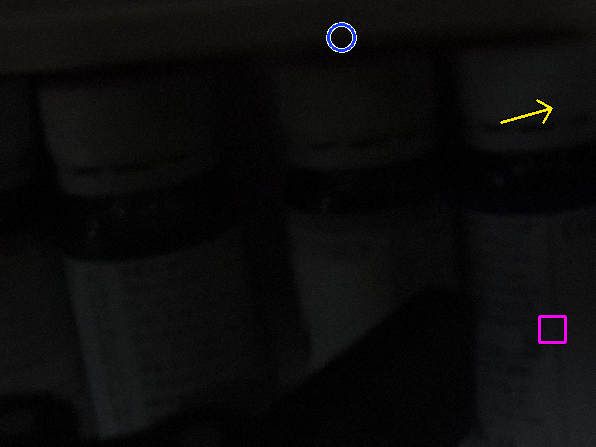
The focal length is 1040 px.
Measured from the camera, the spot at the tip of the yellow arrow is 13 cm away.
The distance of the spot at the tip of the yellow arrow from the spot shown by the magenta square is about 3 cm.
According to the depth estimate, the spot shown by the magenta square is 14 cm from the camera.
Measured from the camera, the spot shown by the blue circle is 14 cm away.
